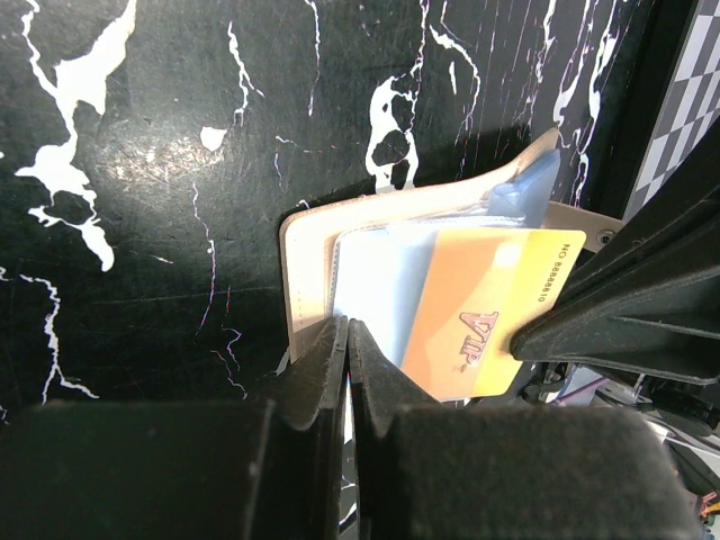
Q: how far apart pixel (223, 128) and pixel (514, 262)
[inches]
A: 4
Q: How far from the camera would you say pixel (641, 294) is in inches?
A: 6
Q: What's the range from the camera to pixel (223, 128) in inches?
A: 4
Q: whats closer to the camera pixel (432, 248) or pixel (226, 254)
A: pixel (226, 254)
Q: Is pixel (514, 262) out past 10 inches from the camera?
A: no
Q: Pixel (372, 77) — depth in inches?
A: 5
